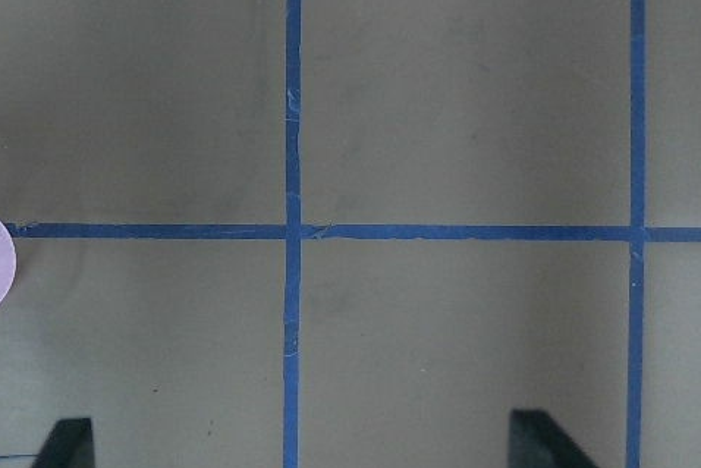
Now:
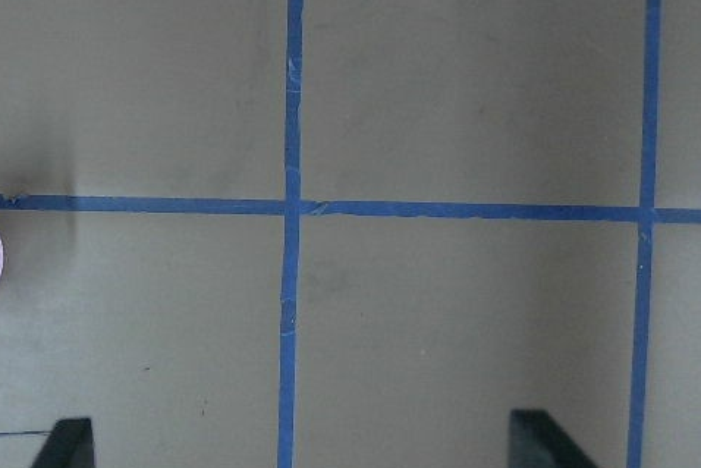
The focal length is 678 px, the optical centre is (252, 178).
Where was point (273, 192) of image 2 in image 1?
[275, 217]
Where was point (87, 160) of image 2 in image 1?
[95, 189]
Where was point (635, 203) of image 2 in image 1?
[626, 222]
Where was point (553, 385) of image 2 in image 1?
[551, 402]
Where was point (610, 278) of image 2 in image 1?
[604, 296]
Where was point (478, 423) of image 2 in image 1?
[479, 440]
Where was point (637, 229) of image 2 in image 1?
[628, 248]
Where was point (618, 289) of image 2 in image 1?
[612, 307]
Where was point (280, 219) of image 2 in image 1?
[282, 243]
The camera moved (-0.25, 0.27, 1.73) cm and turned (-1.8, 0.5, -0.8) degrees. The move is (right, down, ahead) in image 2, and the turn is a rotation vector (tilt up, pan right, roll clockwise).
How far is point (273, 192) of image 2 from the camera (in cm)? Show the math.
In image 1: (275, 217)
Lens distortion: small
With the camera's turn undone = (275, 217) rotated by (1.8, -0.5, 0.8) degrees = (269, 196)
Parallax in x = 269 − 273 = -4 px, too small to triangulate
Estimated depth ≈ 45.1 cm
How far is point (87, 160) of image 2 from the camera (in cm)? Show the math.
In image 1: (95, 189)
Lens distortion: small
With the camera's turn undone = (95, 189) rotated by (1.8, -0.5, 0.8) degrees = (89, 165)
Parallax in y = 165 − 160 = 5 px, too small to triangulate
Estimated depth ≈ 44.8 cm
